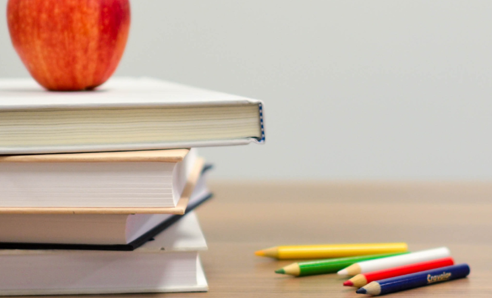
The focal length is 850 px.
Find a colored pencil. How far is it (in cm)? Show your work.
Pixel: (331, 250)
Opposite edges: (254, 254), (406, 248)
Size in the image = √((406 - 254)² + (254 - 248)²) = 152 px
Actual size ≈ 9.2 cm
Depth = focal length · actual size / size in the image = 850 · 9.2 / 152 = 51.4 cm
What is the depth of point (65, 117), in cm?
45.2
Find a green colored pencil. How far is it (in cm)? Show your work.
Pixel: (327, 264)
Opposite edges: (275, 272), (408, 251)
Size in the image = √((408 - 275)² + (272 - 251)²) = 135 px
Actual size ≈ 7.7 cm
Depth = focal length · actual size / size in the image = 850 · 7.7 / 135 = 48.5 cm
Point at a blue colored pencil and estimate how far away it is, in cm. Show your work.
Pixel: (415, 279)
Opposite edges: (356, 291), (469, 269)
Size in the image = √((469 - 356)² + (291 - 269)²) = 115 px
Actual size ≈ 6.2 cm
Depth = focal length · actual size / size in the image = 850 · 6.2 / 115 = 45.8 cm
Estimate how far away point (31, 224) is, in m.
0.462
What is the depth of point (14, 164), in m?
0.448
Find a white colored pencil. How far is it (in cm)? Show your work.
Pixel: (395, 261)
Opposite edges: (338, 272), (450, 251)
Size in the image = √((450 - 338)² + (272 - 251)²) = 114 px
Actual size ≈ 6.5 cm
Depth = focal length · actual size / size in the image = 850 · 6.5 / 114 = 48.5 cm
